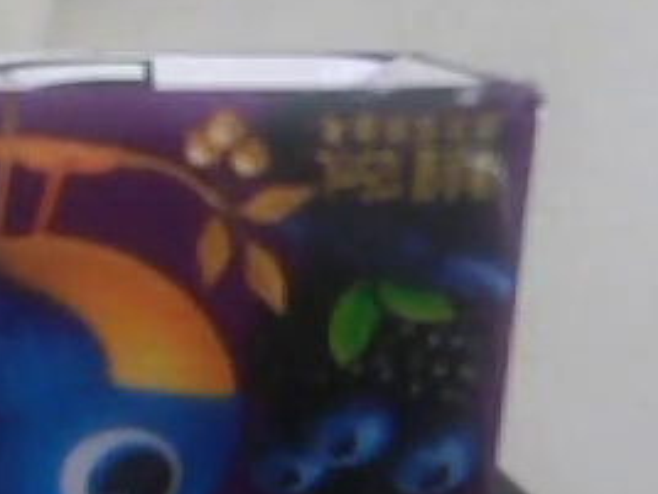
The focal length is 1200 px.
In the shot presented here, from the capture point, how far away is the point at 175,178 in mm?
87

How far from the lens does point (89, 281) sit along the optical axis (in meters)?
0.088

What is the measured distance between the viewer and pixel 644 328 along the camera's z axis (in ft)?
0.974

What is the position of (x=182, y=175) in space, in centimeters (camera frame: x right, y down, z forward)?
(-1.1, -0.5, 8.7)

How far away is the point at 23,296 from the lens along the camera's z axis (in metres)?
0.087

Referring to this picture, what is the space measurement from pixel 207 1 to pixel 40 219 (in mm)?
240

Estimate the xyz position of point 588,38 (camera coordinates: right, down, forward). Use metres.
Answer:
(0.064, -0.052, 0.316)

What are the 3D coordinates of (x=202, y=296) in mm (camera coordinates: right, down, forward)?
(-9, 4, 89)

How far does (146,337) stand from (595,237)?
227 mm

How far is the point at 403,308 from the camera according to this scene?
0.303 ft

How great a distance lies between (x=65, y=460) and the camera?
0.090m

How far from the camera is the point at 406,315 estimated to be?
9.2 cm

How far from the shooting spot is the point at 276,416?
9.2 cm

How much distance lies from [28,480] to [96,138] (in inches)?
1.05

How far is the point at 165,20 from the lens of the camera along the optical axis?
0.317 m
